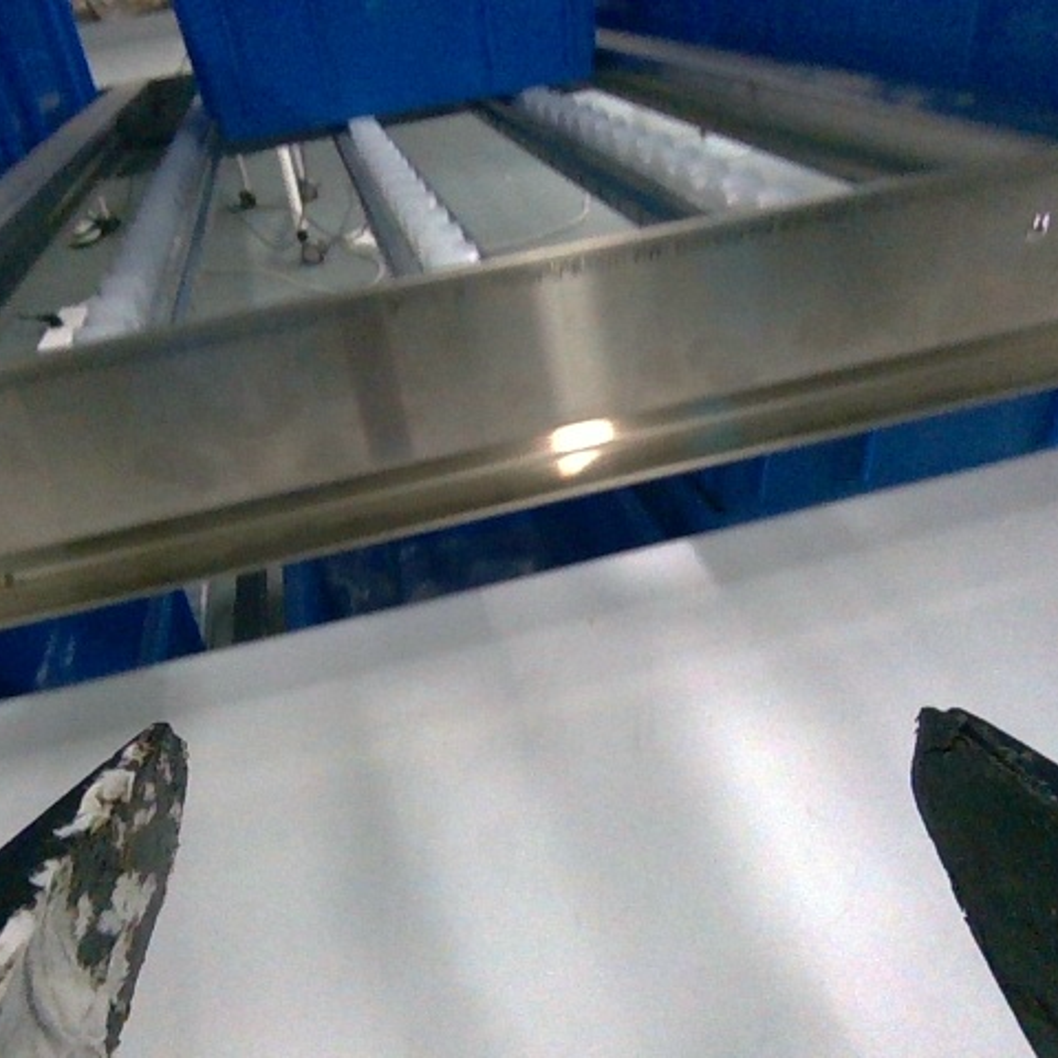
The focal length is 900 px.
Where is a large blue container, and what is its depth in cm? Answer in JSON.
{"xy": [285, 67], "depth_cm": 68.9}
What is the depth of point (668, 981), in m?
0.286
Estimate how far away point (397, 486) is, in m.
0.331
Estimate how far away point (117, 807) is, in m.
0.082
